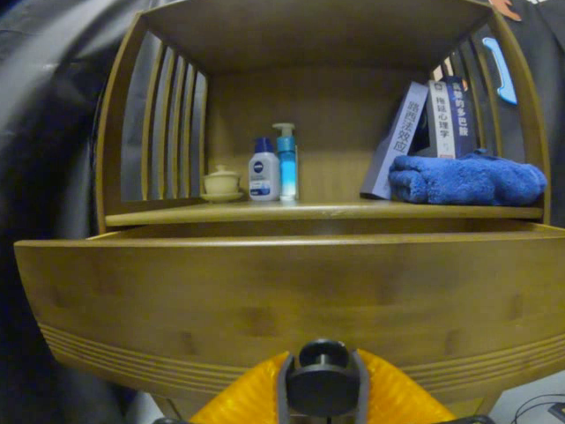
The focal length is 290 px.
* **proximity winner point x=342, y=338 vs the round knob at x=323, y=376:** The round knob at x=323, y=376
* **farther from viewpoint the countertop at x=318, y=212 vs the drawer at x=327, y=293:** The countertop
* **the round knob at x=323, y=376–the countertop at x=318, y=212 distance:** 18.3 centimeters
